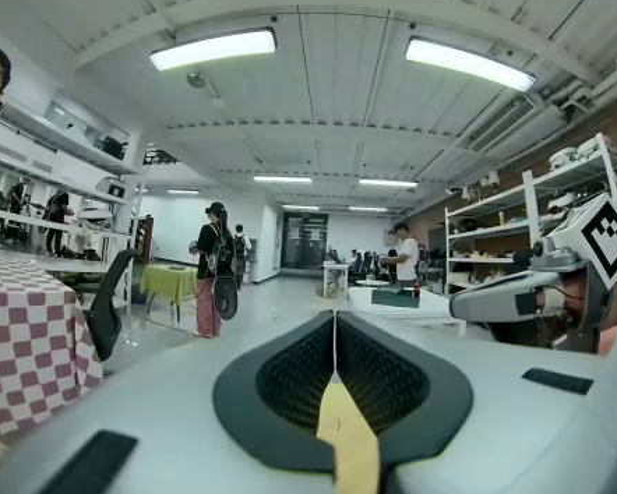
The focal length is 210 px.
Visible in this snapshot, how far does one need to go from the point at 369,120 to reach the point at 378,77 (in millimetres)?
856

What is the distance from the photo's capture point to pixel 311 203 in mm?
5169

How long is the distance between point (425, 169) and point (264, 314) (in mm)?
4284

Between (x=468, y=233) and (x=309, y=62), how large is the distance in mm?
3437

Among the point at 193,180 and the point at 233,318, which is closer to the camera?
the point at 233,318

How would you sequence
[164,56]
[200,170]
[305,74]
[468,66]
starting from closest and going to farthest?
[468,66] → [164,56] → [305,74] → [200,170]

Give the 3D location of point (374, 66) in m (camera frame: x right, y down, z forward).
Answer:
(0.657, -1.868, 1.629)

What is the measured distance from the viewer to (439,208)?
15.571ft

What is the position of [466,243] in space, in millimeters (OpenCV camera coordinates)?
(3161, 28, 3572)

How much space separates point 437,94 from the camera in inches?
72.11

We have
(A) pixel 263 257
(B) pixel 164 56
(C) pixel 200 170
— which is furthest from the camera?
(A) pixel 263 257

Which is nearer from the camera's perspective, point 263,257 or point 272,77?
point 272,77

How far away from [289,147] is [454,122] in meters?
2.856

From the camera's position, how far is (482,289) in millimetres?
165

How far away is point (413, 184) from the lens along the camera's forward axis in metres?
4.011

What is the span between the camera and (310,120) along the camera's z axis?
2794 mm

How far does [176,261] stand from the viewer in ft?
17.480

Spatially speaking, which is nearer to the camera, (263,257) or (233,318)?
(233,318)

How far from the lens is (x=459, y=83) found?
1.554m

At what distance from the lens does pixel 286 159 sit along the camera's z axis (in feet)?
13.938

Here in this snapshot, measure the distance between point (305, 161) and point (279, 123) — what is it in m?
1.404

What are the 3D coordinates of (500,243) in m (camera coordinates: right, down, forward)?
(3.151, 0.061, 2.694)

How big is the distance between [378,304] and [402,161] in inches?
143.81
